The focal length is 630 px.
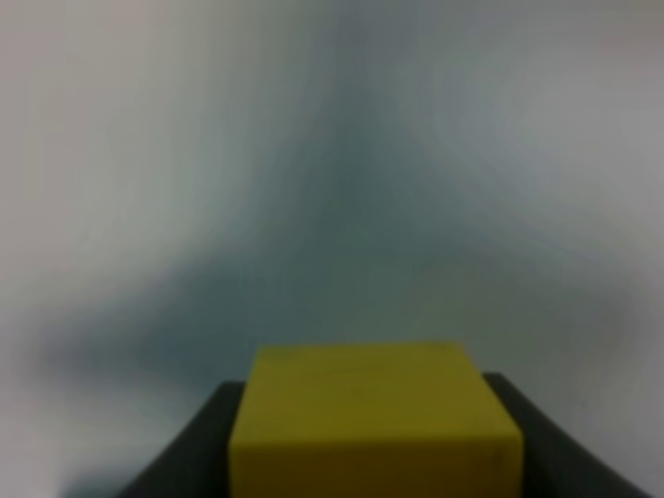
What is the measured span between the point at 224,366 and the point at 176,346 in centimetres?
1.3

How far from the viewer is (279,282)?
16.1cm

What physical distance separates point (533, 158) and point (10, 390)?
144mm

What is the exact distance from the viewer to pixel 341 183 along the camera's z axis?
0.524ft

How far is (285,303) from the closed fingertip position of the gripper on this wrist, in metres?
0.047

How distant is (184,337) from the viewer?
0.160m

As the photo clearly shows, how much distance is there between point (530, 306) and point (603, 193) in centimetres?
3.5

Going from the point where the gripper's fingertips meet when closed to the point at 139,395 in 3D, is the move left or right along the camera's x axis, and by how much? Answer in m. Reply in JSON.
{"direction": "left", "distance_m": 0.036}

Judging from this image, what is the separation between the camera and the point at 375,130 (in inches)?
6.27

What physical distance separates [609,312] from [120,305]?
12.8cm

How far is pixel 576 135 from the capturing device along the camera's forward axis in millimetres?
165

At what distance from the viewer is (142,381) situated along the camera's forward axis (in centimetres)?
16.0

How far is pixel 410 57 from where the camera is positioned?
0.158 m

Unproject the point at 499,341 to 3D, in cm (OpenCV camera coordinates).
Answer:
(4.4, 2.4, 16.9)

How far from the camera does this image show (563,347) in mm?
171

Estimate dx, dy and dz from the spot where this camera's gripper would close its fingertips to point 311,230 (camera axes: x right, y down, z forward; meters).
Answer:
(-0.008, -0.035, 0.040)

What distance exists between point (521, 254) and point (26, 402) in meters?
0.131

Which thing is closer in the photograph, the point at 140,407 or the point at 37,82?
the point at 140,407

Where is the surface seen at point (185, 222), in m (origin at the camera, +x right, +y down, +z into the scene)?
(-0.037, -0.007, 0.157)

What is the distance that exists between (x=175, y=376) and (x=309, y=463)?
0.072 m

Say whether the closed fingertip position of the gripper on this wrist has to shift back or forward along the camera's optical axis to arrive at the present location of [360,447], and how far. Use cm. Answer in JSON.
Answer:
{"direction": "back", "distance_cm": 2.1}

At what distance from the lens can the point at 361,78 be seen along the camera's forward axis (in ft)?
0.516

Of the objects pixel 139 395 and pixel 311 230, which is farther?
pixel 311 230

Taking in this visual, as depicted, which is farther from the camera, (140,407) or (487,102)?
(487,102)

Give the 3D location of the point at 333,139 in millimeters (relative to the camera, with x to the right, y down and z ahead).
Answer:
(0, -28, 158)
